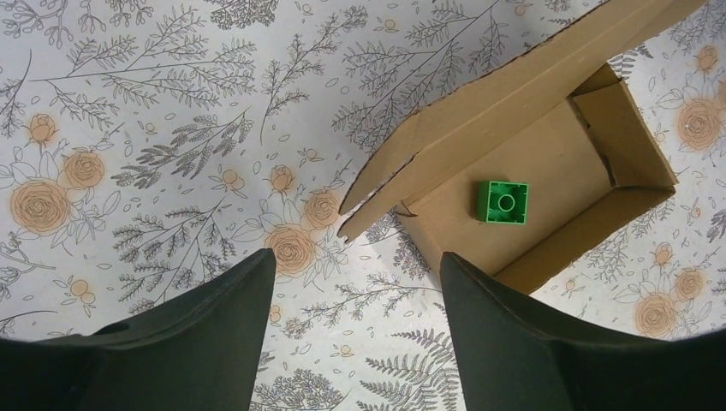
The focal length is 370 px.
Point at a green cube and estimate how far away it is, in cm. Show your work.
Pixel: (502, 196)
Edges: (478, 200), (526, 204)
Size in the image = √((526 − 478)² + (204 − 200)²) = 48 px
Real size ≈ 3.6 cm
Depth = focal length × real size ÷ size in the image = 370 × 3.6 ÷ 48 = 27.8 cm
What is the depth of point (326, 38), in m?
0.279
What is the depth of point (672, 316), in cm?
32.8
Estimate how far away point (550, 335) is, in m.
0.067
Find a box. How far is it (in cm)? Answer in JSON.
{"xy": [540, 126], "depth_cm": 30.1}
